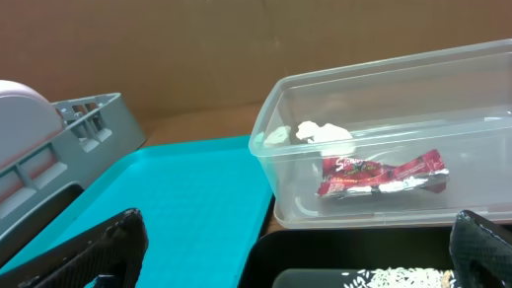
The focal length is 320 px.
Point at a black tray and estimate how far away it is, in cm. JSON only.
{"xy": [351, 250], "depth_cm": 27.2}
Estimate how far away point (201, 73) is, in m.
0.65
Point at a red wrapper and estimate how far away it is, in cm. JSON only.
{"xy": [355, 178], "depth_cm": 32.1}
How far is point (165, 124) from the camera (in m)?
0.68
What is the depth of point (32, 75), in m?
0.72
